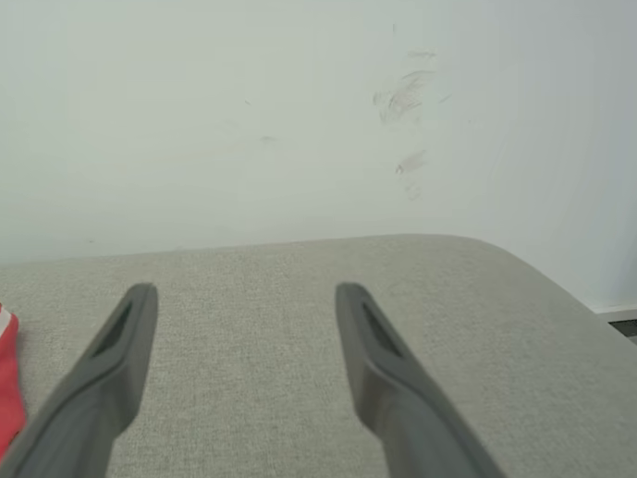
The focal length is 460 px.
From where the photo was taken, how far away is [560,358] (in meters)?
0.333

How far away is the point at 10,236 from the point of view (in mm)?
591

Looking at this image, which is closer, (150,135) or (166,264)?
(166,264)

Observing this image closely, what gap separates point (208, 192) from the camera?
636mm

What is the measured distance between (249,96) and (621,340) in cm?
47.0

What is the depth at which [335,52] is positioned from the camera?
60.2 cm

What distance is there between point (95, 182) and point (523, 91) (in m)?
0.603

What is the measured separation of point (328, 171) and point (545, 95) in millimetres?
318

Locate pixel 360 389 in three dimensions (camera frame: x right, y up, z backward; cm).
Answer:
(0.8, -2.9, -8.7)

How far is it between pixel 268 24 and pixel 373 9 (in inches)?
5.12

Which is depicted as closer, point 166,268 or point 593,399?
point 593,399

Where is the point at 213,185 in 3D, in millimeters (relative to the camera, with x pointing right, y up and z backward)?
(-149, 77, -633)

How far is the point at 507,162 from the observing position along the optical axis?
2.380 feet

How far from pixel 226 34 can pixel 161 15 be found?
0.081m

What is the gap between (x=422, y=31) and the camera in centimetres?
61.9

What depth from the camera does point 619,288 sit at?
34.81 inches

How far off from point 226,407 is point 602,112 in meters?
0.714

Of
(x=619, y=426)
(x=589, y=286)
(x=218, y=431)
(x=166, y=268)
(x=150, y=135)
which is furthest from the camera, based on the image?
(x=589, y=286)

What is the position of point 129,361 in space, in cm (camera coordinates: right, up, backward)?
(-3.5, -2.3, -7.9)

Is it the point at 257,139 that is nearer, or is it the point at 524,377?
the point at 524,377

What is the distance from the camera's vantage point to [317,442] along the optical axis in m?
0.242

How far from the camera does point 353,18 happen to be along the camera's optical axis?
0.591 metres

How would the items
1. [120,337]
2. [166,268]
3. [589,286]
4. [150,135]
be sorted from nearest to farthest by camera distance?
[120,337] < [166,268] < [150,135] < [589,286]
